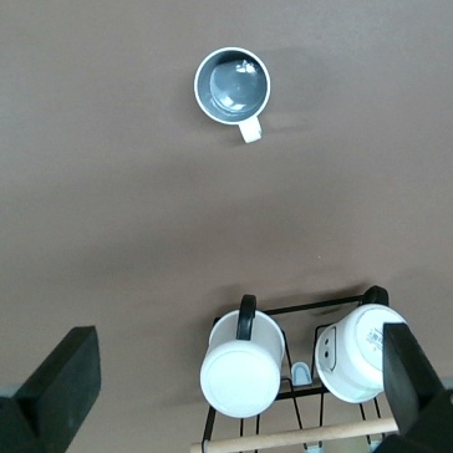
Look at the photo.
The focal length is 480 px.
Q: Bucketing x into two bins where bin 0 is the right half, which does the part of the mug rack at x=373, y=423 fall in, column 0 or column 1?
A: column 0
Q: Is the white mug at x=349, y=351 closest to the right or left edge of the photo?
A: right
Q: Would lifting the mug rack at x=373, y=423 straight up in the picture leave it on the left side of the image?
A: no
